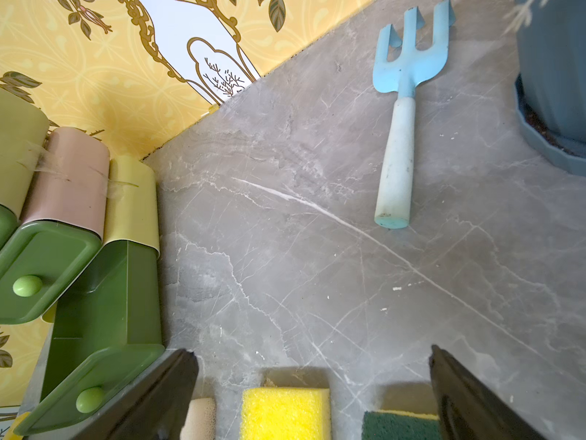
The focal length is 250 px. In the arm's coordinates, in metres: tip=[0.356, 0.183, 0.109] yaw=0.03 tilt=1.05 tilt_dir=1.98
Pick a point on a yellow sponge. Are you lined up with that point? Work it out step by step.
Yellow sponge: at (281, 413)
Where the gripper would land if lowered vertically: (386, 361)
Gap right in the picture ≈ -0.077 m
Gap up in the picture ≈ -0.033 m
Picture right, in the arm's axes = (cos(yaw), sin(yaw)) = (cos(0.03), sin(0.03)) = (1.000, 0.030)
Picture up, in the arm's axes = (-sin(yaw), cos(yaw)) = (-0.030, 1.000)
Move = gap right × picture right + gap up × picture up = -0.077 × (1.000, 0.030) + (-0.033) × (-0.030, 1.000) = (-0.076, -0.035) m
Target = tip + move = (0.356, 0.183) + (-0.076, -0.035) = (0.280, 0.148) m
Length of the move = √((-0.076)² + (-0.035)²) = 0.084 m
Lined up (within 0.02 m)? 0.084 ≥ 0.02, so no
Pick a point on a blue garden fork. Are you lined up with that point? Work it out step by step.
Blue garden fork: at (398, 75)
Where the gripper would land if lowered vertically: (386, 361)
Gap right in the picture ≈ 0.050 m
Gap up in the picture ≈ 0.212 m
Picture right, in the arm's axes = (cos(yaw), sin(yaw)) = (cos(0.03), sin(0.03)) = (1.000, 0.030)
Picture up, in the arm's axes = (-sin(yaw), cos(yaw)) = (-0.030, 1.000)
Move = gap right × picture right + gap up × picture up = 0.050 × (1.000, 0.030) + 0.212 × (-0.030, 1.000) = (0.044, 0.213) m
Target = tip + move = (0.356, 0.183) + (0.044, 0.213) = (0.400, 0.396) m
Length of the move = √(0.044² + 0.213²) = 0.217 m
Lined up (within 0.02 m)? 0.217 ≥ 0.02, so no
